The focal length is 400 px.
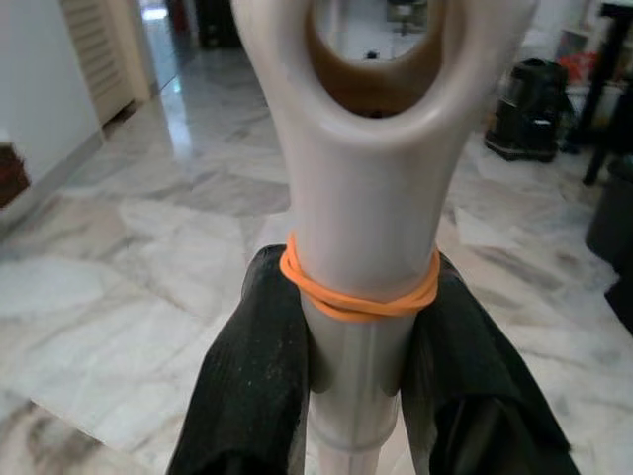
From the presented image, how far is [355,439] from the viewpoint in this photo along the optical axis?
0.09 meters

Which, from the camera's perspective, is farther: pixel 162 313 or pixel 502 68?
pixel 162 313

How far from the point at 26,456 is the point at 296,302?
3.300 ft

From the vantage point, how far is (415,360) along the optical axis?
0.07 metres

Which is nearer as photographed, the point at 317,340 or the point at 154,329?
the point at 317,340

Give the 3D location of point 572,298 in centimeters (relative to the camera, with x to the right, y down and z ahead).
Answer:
(71.2, 17.5, 113.4)

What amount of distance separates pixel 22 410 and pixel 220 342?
3.467 feet

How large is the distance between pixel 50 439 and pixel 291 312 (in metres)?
1.00

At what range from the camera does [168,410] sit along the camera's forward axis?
2.825 feet

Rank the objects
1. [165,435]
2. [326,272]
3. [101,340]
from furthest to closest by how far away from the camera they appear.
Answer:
[101,340], [165,435], [326,272]

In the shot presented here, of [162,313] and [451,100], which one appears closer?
[451,100]

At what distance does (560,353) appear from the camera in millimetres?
976

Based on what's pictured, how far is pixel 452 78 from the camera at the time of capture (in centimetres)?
6.0

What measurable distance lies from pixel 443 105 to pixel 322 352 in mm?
45

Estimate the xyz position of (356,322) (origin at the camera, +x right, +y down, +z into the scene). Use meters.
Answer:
(0.006, 0.013, 0.063)

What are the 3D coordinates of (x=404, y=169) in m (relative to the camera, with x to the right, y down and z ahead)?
(0.014, -0.011, 0.065)

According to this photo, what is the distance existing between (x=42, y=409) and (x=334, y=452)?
101.7cm

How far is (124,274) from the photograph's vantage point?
3.944ft

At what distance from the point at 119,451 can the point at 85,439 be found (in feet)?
0.26

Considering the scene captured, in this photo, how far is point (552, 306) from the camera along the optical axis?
3.632 ft

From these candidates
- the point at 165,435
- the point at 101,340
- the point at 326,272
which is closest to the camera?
the point at 326,272

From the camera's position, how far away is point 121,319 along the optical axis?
1.06 metres

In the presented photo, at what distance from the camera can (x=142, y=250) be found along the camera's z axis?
1296 millimetres
